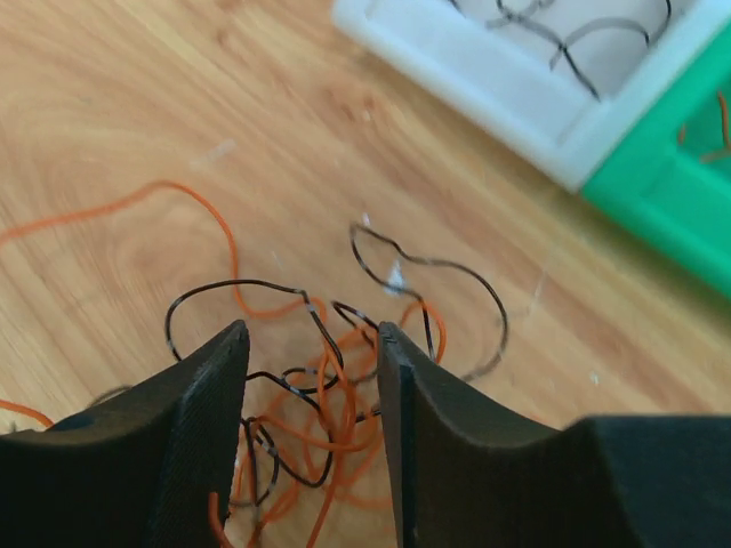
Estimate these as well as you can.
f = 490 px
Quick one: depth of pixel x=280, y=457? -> 165 mm
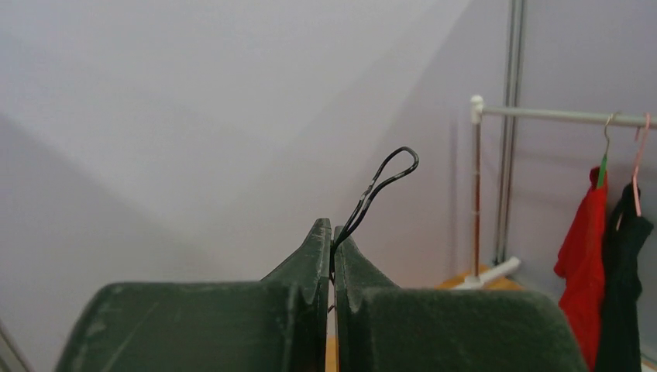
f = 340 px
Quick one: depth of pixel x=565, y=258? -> 850 mm
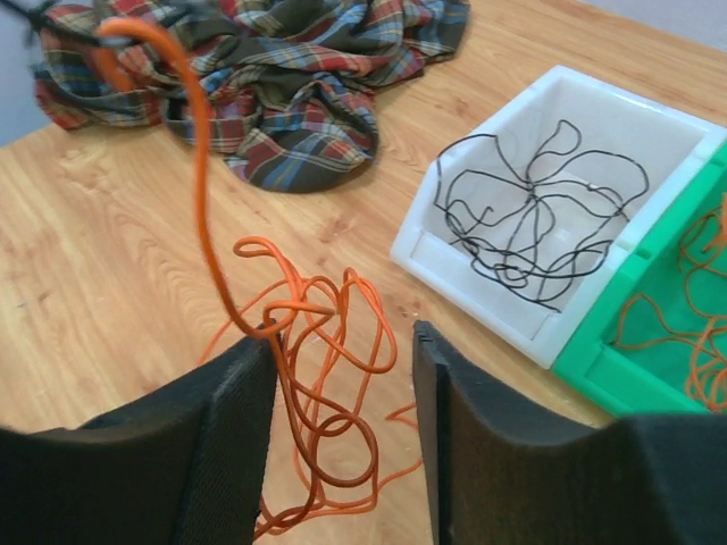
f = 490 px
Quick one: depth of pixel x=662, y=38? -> 494 mm
